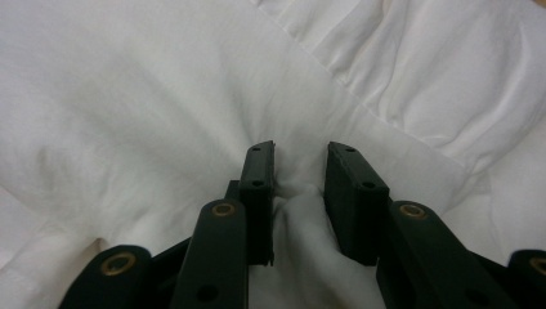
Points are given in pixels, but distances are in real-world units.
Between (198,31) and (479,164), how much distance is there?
0.530 feet

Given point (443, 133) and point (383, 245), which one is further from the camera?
point (443, 133)

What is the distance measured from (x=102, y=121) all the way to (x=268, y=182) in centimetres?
11.6

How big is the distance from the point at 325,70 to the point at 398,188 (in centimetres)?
6.9

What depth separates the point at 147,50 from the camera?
0.16 meters

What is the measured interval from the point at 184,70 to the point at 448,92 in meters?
0.14

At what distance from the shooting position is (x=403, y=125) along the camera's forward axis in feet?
0.46

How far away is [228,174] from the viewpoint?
0.15 m

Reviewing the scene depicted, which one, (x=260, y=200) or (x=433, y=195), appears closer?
(x=260, y=200)

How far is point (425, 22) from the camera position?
0.14m

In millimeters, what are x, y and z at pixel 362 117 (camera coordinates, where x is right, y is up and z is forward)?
(45, 18, 140)

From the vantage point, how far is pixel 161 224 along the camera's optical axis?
0.462 ft

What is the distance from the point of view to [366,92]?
142 mm

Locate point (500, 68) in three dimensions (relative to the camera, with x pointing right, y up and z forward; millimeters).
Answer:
(117, 44, 142)

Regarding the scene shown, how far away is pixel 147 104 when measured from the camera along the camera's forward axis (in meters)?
0.15

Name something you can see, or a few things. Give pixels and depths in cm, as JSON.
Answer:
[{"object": "cloth", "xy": [161, 97], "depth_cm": 15.2}]

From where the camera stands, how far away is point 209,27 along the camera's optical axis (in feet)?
0.51
